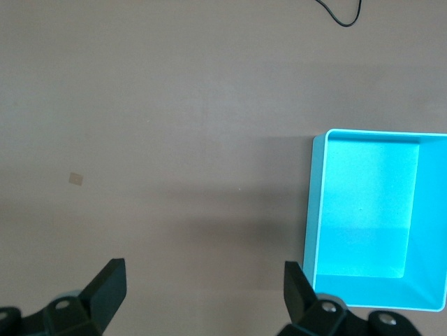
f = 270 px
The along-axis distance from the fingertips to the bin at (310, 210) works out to 374 millimetres.
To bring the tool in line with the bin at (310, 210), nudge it right.
